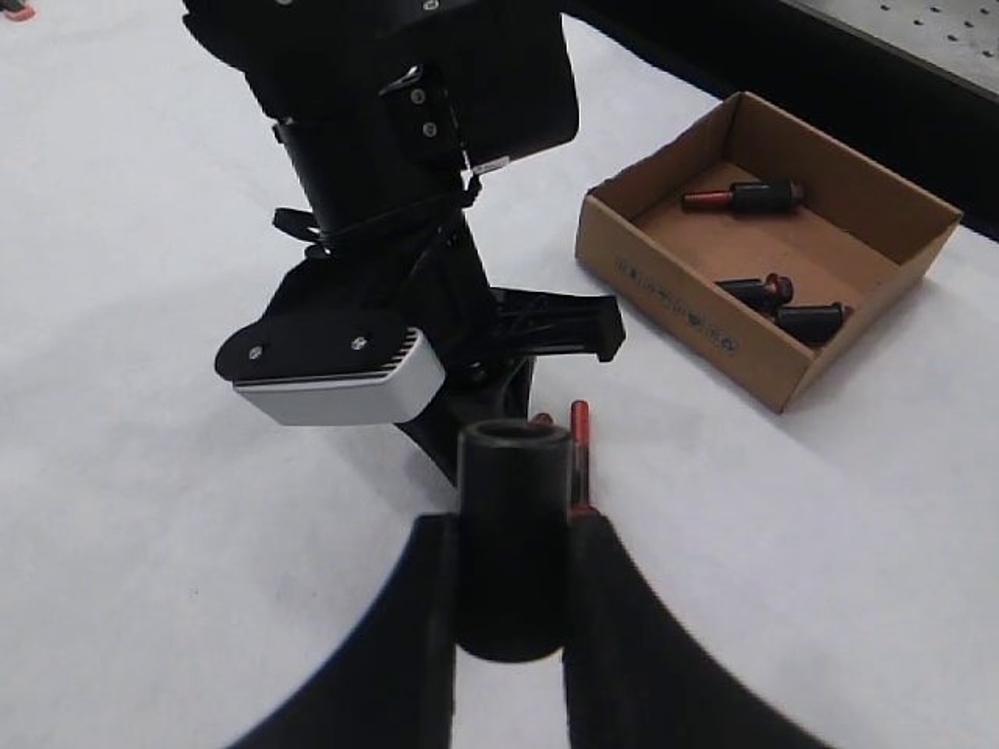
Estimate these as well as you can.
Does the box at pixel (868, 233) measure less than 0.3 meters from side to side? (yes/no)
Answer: yes
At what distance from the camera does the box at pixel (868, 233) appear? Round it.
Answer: 45 centimeters
